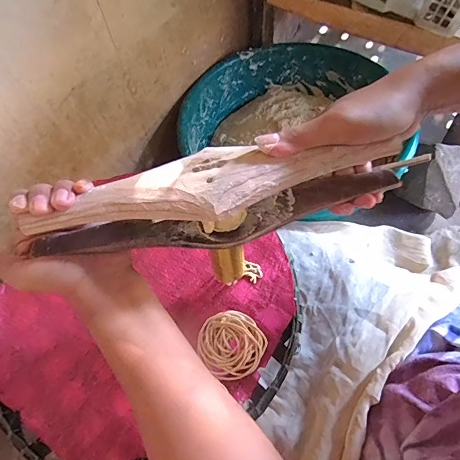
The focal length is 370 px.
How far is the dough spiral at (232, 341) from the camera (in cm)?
38.8
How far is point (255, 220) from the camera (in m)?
0.301
